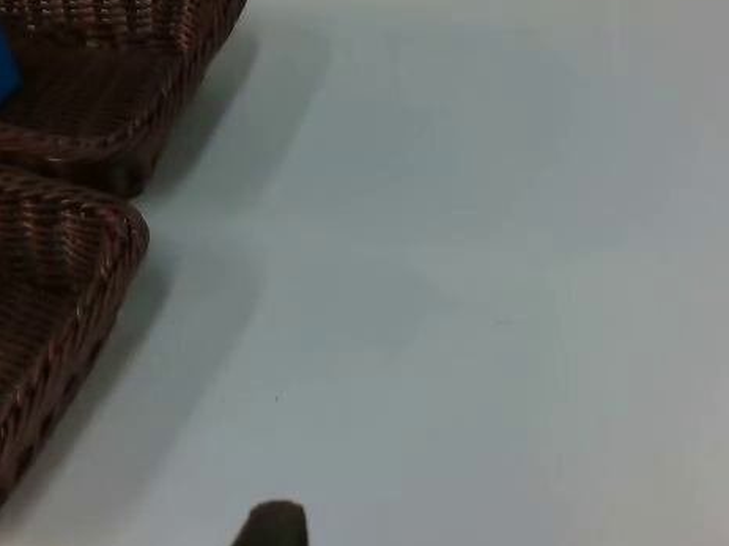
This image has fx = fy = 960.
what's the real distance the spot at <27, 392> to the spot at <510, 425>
21.9 cm.
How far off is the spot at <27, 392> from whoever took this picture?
40.4 cm.
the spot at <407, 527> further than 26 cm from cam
Yes.
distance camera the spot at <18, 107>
61.3 cm.
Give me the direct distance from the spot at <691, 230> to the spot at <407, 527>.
23.8 cm.
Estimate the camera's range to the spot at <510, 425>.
45.5 cm.
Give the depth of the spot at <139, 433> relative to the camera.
46.3 cm.
